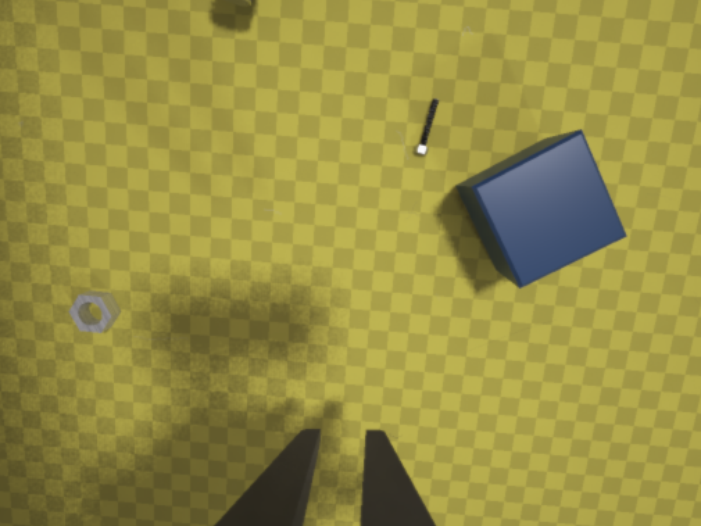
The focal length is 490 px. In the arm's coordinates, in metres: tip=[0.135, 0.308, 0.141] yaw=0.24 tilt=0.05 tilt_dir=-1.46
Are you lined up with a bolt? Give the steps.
Bolt: pixel (428, 128)
Spot straight below the gripper: (354, 354)
Offset right in the image: about 0.030 m
Offset up in the image: about 0.097 m
Image right, in the arm's axes = (cos(yaw), sin(yaw)) = (cos(0.24), sin(0.24)) = (0.971, 0.238)
Image up, in the arm's axes = (-sin(yaw), cos(yaw)) = (-0.238, 0.971)
Move = offset right * image right + offset up * image up = 0.030 * (0.971, 0.238) + 0.097 * (-0.238, 0.971) = (0.006, 0.101) m
New position = tip + move = (0.135, 0.308) + (0.006, 0.101) = (0.141, 0.409) m
Distance to move = sqrt(0.006^2 + 0.101^2) = 0.101 m
Lined up (within 0.02 m)? 0.101 >= 0.02, so no
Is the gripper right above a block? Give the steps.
Block: pixel (542, 208)
Spot straight below the gripper: (354, 354)
Offset right in the image: about 0.066 m
Offset up in the image: about 0.067 m
Image right, in the arm's axes = (cos(yaw), sin(yaw)) = (cos(0.24), sin(0.24)) = (0.971, 0.238)
Image up, in the arm's axes = (-sin(yaw), cos(yaw)) = (-0.238, 0.971)
Move = offset right * image right + offset up * image up = 0.066 * (0.971, 0.238) + 0.067 * (-0.238, 0.971) = (0.048, 0.081) m
New position = tip + move = (0.135, 0.308) + (0.048, 0.081) = (0.183, 0.389) m
Distance to move = sqrt(0.048^2 + 0.081^2) = 0.094 m
Lined up (within 0.02 m)? 0.094 >= 0.02, so no
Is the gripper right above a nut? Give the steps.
Nut: pixel (85, 314)
Spot straight below the gripper: (354, 354)
Offset right in the image: about -0.118 m
Offset up in the image: about 0.019 m
Image right, in the arm's axes = (cos(yaw), sin(yaw)) = (cos(0.24), sin(0.24)) = (0.971, 0.238)
Image up, in the arm's axes = (-sin(yaw), cos(yaw)) = (-0.238, 0.971)
Move = offset right * image right + offset up * image up = -0.118 * (0.971, 0.238) + 0.019 * (-0.238, 0.971) = (-0.119, -0.010) m
New position = tip + move = (0.135, 0.308) + (-0.119, -0.010) = (0.016, 0.298) m
Distance to move = sqrt((-0.119)^2 + (-0.010)^2) = 0.119 m
Lined up (within 0.02 m)? 0.119 >= 0.02, so no
